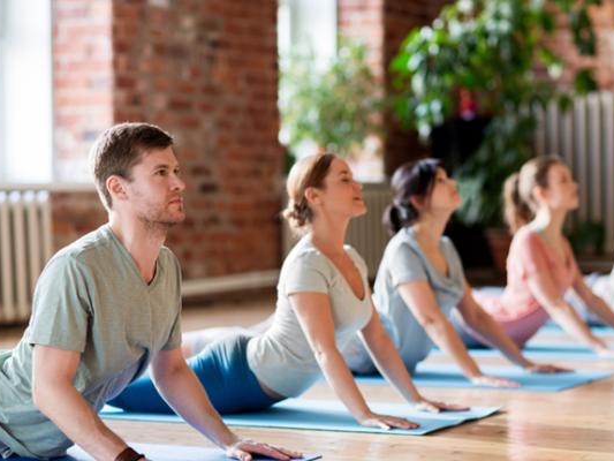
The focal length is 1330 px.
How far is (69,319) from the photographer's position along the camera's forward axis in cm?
268

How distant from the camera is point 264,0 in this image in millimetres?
7892

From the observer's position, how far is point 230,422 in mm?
3652

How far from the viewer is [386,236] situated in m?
8.97

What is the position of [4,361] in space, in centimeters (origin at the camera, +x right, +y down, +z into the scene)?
(-66, 28, 290)

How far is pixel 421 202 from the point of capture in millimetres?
4361

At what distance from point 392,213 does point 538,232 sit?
2.66ft

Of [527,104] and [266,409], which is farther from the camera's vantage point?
[527,104]

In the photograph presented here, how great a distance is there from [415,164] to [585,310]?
75.3 inches

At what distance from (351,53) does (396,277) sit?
4.45 meters

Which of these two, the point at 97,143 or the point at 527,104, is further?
the point at 527,104

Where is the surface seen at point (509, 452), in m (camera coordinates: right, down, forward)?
(0.48, 0.53, 3.16)

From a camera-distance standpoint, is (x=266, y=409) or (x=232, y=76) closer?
(x=266, y=409)

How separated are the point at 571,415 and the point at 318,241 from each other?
86 centimetres

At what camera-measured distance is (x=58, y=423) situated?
2658mm

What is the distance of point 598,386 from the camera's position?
4.29 meters

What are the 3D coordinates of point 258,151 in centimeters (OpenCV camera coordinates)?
(-29, -47, 791)

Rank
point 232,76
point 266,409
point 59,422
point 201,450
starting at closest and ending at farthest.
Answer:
point 59,422 < point 201,450 < point 266,409 < point 232,76

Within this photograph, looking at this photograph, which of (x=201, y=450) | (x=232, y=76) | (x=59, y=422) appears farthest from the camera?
(x=232, y=76)

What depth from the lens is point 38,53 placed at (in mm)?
6802

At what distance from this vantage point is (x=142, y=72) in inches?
275

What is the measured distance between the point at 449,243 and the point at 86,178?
283 centimetres

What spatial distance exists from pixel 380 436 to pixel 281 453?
0.45m
